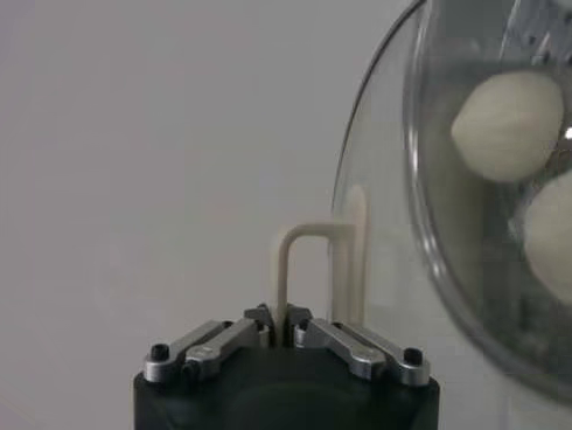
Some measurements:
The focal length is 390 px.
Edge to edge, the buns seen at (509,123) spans 6 centimeters.
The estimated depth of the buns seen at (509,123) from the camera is 25 centimeters.
